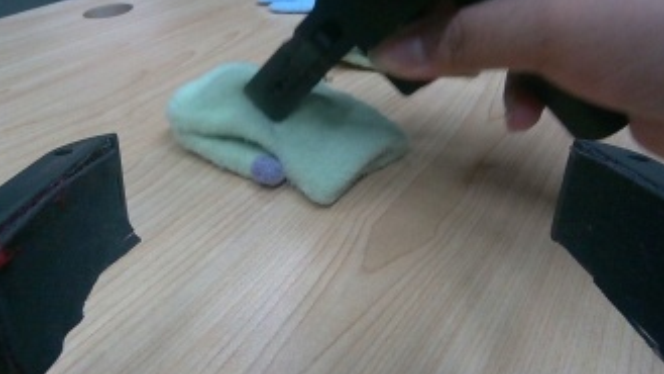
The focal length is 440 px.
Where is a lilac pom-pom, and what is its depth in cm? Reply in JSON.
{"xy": [267, 170], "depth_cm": 19.8}
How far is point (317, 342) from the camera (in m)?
0.139
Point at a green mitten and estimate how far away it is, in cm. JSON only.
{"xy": [336, 142], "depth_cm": 20.0}
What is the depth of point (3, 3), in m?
1.277
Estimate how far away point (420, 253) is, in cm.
16.7
